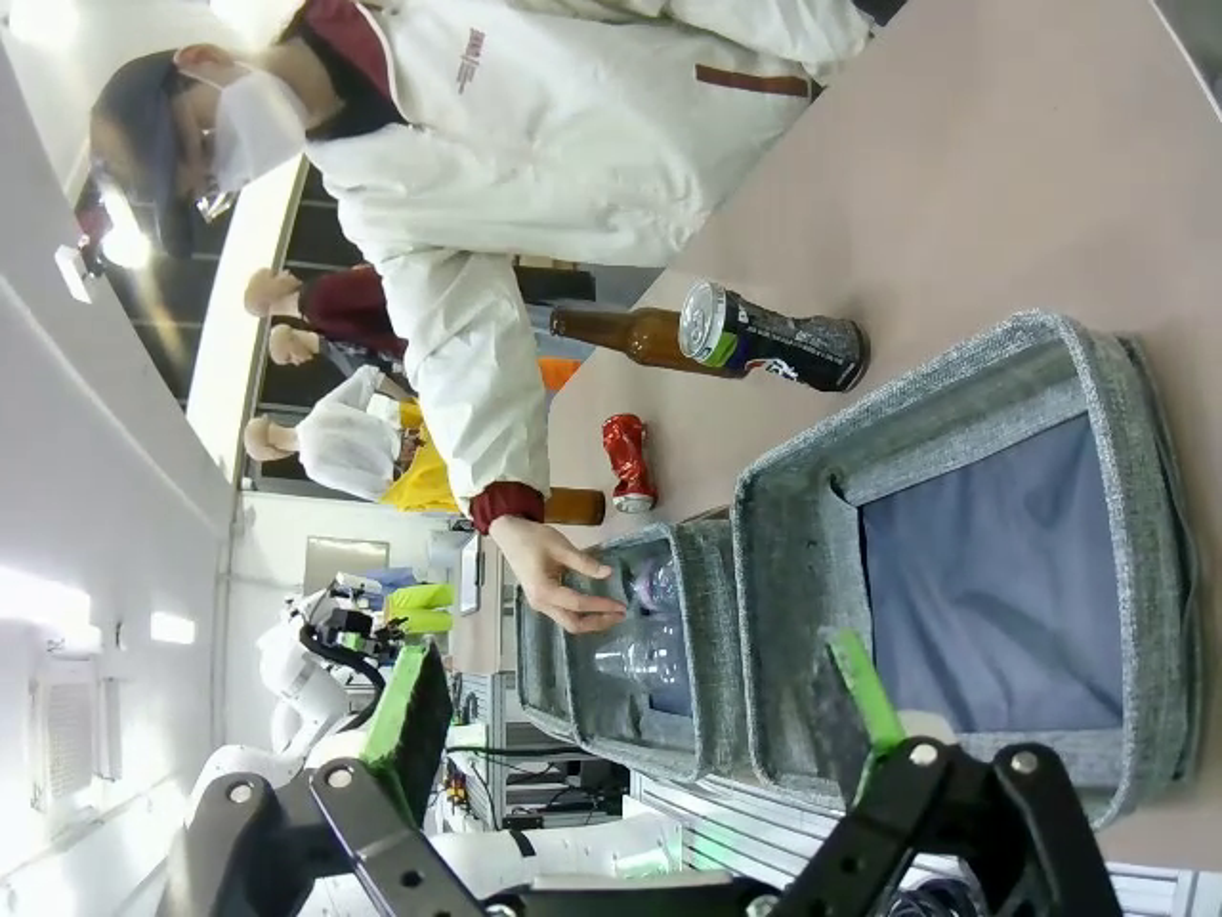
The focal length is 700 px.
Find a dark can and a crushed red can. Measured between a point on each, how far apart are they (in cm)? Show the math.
Dark can: pixel (728, 333), depth ≈ 44.7 cm
Crushed red can: pixel (634, 495), depth ≈ 82.5 cm
Gap across the image ≈ 12.8 cm
Depth gap = 82.5 − 44.7 = 37.8 cm
Total distance = √(gap across the image² + depth gap²) = √(12.8² + 37.8²) = 39.9 cm
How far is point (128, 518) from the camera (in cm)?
307.7
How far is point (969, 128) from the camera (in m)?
0.379
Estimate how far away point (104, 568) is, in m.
2.742
